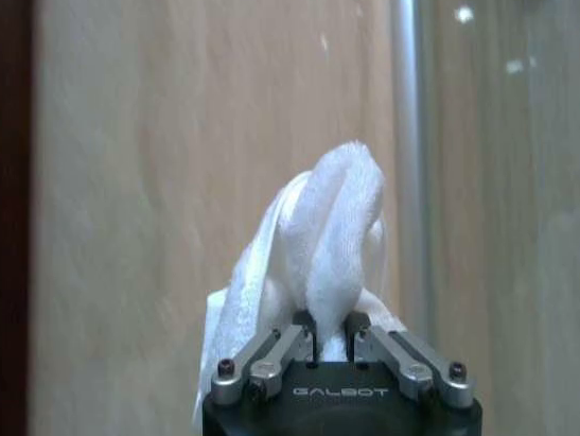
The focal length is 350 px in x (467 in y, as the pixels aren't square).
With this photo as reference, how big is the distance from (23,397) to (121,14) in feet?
0.81

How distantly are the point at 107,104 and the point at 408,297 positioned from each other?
459 mm

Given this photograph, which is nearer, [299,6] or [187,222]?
[187,222]

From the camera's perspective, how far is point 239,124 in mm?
394

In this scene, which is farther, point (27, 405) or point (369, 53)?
point (369, 53)

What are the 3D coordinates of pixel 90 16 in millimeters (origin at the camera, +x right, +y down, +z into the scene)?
(-173, -131, 309)

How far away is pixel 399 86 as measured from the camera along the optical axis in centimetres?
57.6

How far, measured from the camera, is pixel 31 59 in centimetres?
27.4

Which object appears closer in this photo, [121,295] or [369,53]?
[121,295]

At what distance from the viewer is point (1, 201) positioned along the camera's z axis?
25.7 centimetres

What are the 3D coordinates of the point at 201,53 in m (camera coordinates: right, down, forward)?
(-0.093, -0.130, 0.370)

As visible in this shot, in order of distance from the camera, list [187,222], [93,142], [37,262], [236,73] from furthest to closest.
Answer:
[236,73] > [187,222] > [93,142] > [37,262]

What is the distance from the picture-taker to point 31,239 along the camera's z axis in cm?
27.4

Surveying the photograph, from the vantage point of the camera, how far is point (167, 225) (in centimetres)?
34.3

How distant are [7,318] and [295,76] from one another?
0.34 meters

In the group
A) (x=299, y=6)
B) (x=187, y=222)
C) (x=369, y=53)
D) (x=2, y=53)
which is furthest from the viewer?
(x=369, y=53)

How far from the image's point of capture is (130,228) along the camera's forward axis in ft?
1.06

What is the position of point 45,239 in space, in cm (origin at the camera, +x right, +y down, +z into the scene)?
(-19.3, 1.2, 28.6)

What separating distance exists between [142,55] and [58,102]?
7.8 centimetres

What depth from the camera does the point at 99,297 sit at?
12.09 inches

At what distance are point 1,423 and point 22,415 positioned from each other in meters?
0.01

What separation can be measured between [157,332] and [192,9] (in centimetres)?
24.7

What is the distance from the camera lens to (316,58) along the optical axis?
18.59 inches
